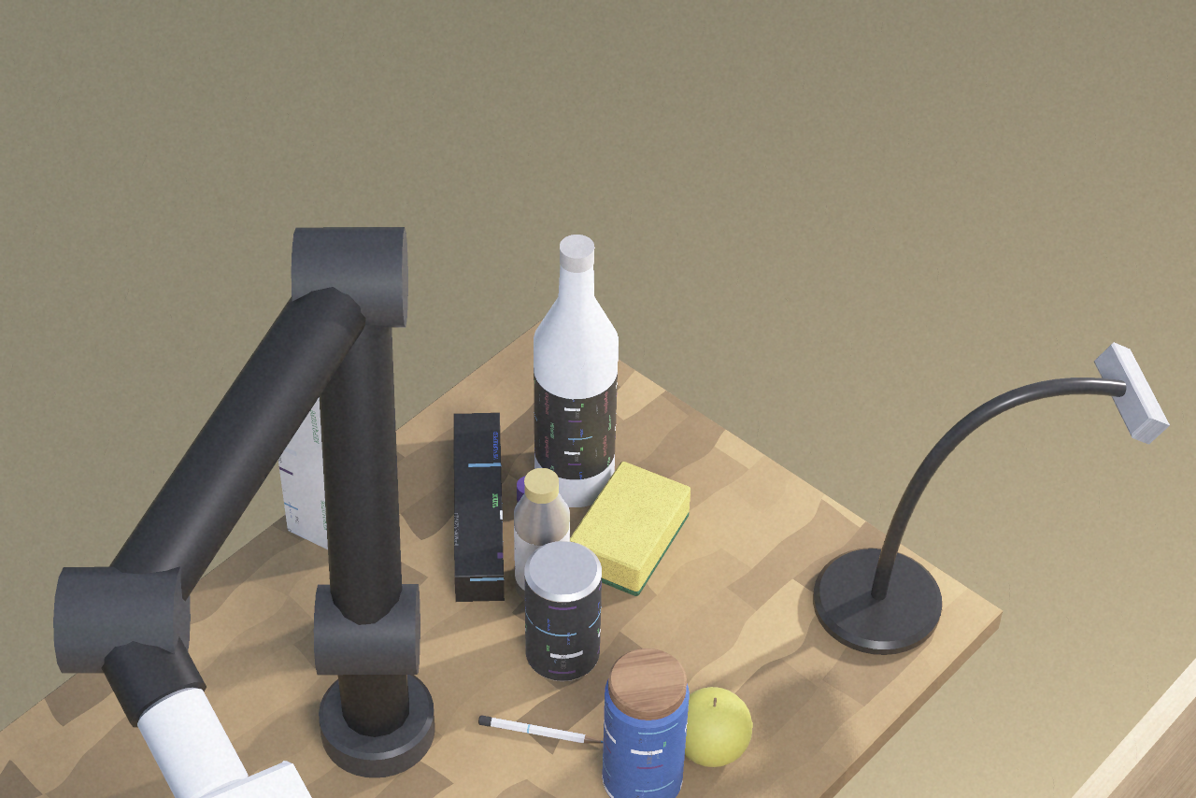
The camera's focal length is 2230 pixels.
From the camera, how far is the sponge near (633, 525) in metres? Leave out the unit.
2.03

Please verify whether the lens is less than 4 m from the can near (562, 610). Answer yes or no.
Yes

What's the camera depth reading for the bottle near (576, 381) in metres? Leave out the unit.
1.97

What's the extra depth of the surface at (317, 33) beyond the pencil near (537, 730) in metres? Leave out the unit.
1.81

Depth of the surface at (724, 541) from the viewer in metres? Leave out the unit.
2.07

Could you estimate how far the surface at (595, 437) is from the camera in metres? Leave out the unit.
2.03

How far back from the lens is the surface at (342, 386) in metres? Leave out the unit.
1.68

